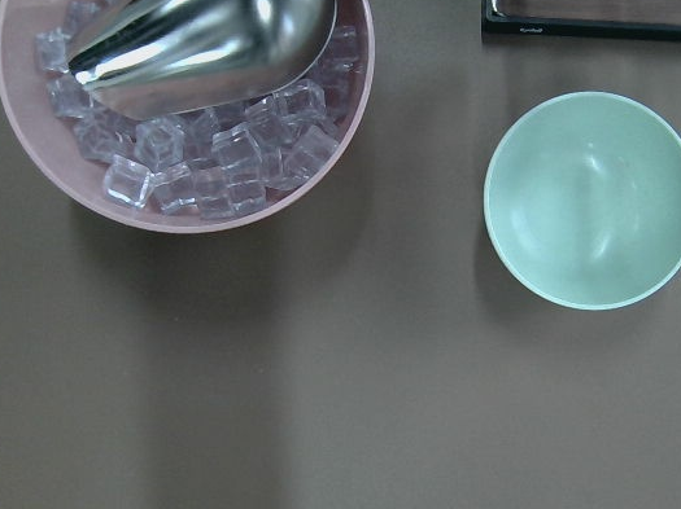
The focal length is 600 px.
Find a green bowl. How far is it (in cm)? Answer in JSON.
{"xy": [593, 194], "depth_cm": 41.8}
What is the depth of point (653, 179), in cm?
39.7
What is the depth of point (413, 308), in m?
0.416
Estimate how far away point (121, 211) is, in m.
0.334
